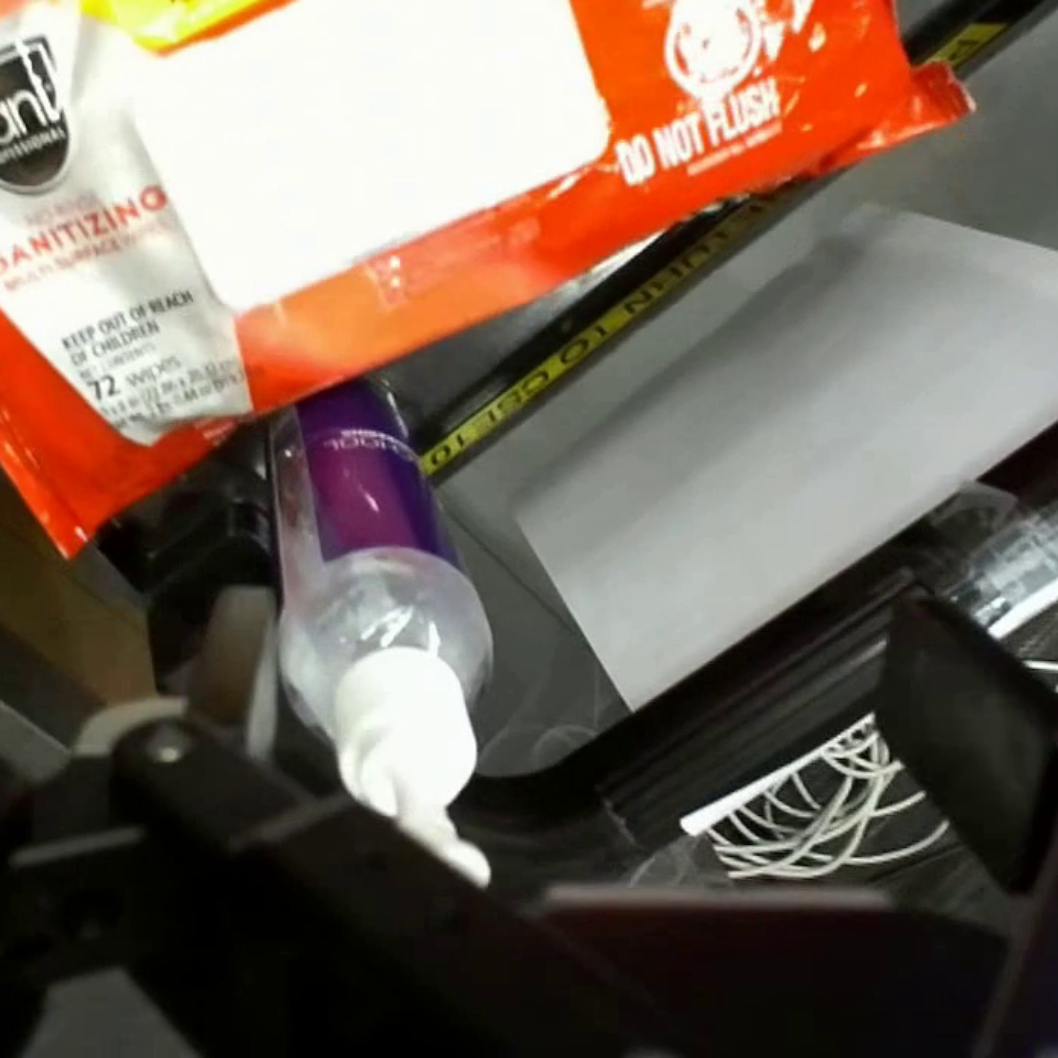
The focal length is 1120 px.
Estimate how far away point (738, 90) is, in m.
0.29
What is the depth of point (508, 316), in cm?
35.5
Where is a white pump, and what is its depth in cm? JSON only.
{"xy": [403, 718], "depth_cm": 21.0}
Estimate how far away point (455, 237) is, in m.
0.30
